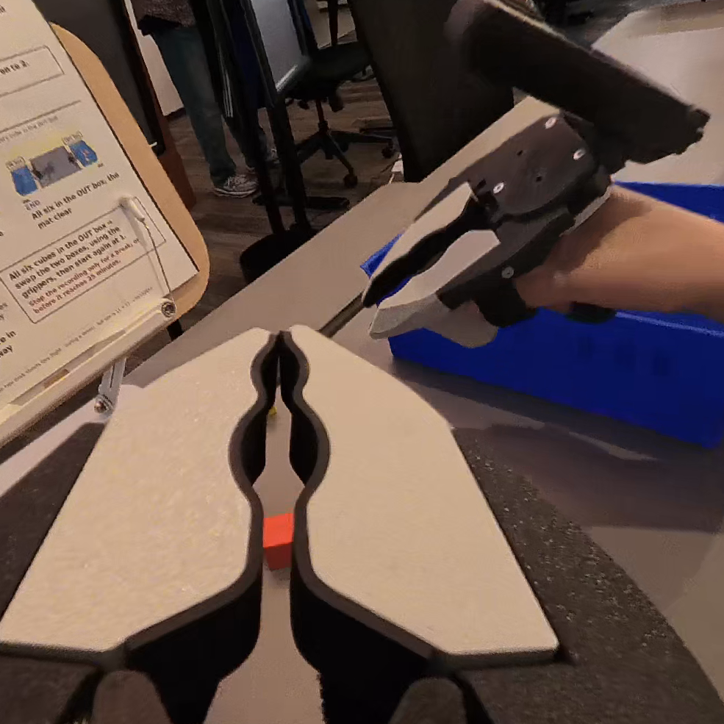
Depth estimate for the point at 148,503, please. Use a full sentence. Along the camera's viewing axis, the point at 148,503 is 7.7 centimeters out.
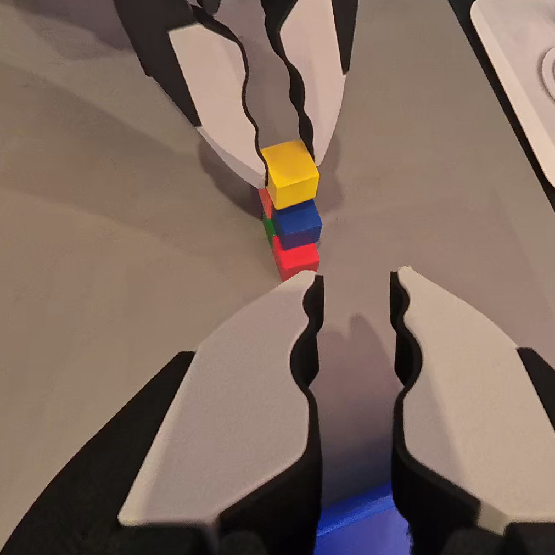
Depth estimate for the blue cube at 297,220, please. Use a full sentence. Along the camera's viewing axis, the blue cube at 297,220 is 27.7 centimeters out.
